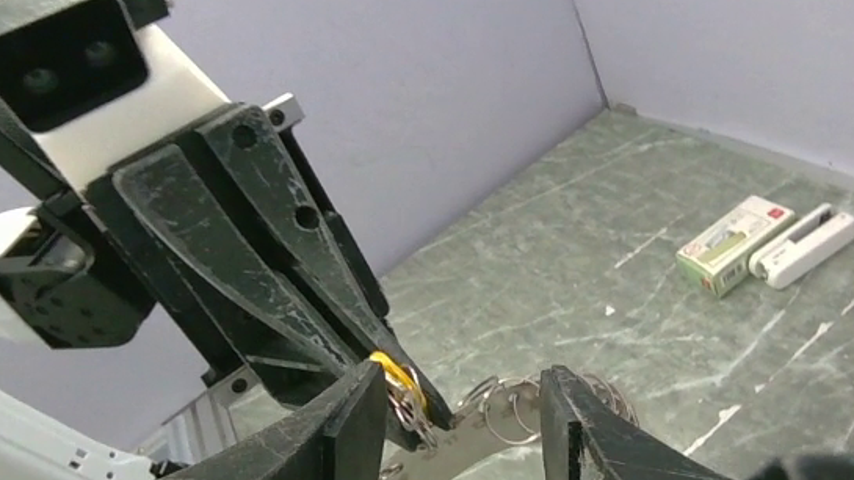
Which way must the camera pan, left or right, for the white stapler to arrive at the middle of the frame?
Right
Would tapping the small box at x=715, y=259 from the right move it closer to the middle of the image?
Yes
